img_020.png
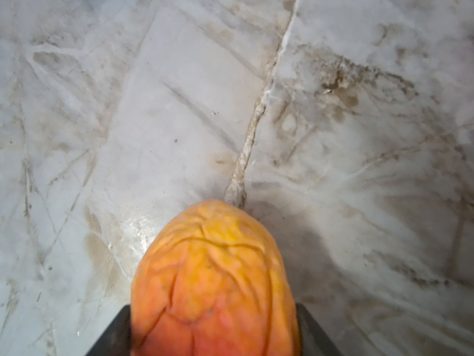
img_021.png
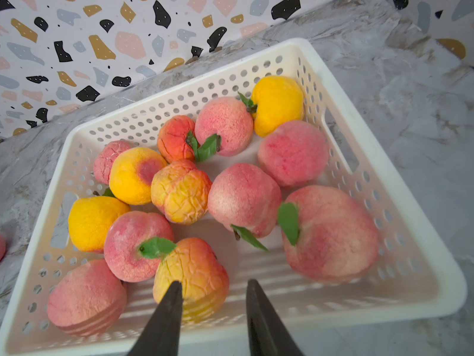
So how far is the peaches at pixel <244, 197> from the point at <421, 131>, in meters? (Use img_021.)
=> 0.219
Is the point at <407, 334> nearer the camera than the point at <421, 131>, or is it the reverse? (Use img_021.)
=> point at <407, 334>
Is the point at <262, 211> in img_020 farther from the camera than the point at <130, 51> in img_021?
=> No.
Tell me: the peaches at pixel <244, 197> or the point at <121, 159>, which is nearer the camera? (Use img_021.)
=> peaches at pixel <244, 197>
